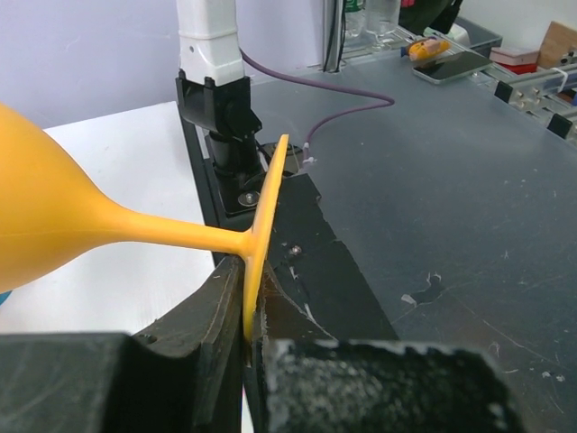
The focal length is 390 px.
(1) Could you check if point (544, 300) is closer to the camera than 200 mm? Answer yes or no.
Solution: No.
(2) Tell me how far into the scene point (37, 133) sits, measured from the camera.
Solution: 124 mm.
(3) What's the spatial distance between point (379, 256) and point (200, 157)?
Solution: 315 mm.
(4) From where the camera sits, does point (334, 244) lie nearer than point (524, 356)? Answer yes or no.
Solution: No.
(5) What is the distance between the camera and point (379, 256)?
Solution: 441 mm.
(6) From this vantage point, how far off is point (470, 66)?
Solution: 762 mm.
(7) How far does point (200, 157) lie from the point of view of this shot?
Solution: 599 mm.
